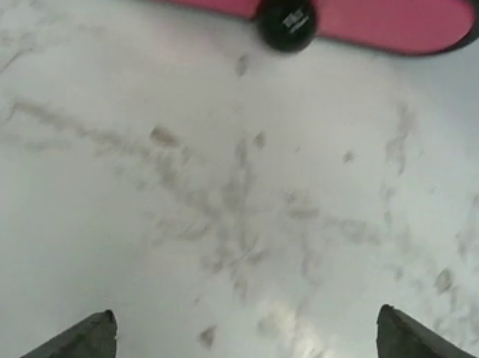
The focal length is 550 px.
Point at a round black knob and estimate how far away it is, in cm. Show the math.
Position in the image: (285, 13)
Opposite edges: (255, 19), (316, 19)
Apparent span = 316 - 255 = 61 px
Physical span ≈ 2.8 cm
Distance = focal length * physical span / apparent span = 550 * 2.8 / 61 = 25.2 cm
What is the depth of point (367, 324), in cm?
27.7
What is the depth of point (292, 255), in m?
0.274
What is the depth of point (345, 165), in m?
0.286
